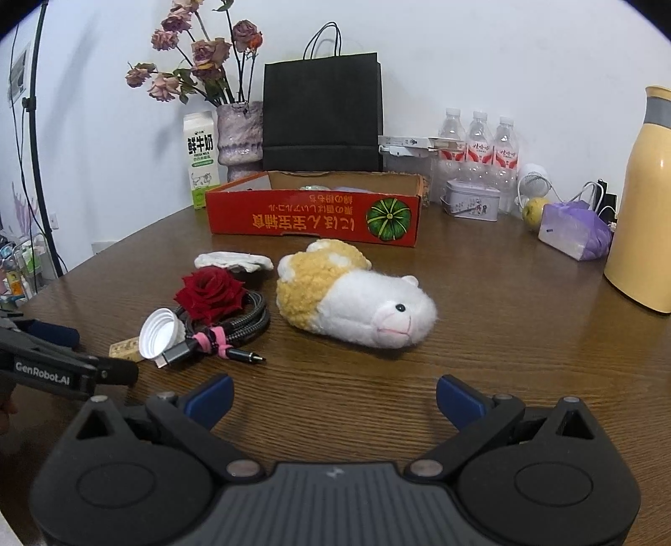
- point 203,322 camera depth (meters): 0.25
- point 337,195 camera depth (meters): 0.39
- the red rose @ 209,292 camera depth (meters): 0.24
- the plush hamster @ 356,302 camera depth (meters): 0.21
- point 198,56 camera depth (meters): 0.43
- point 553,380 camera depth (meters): 0.19
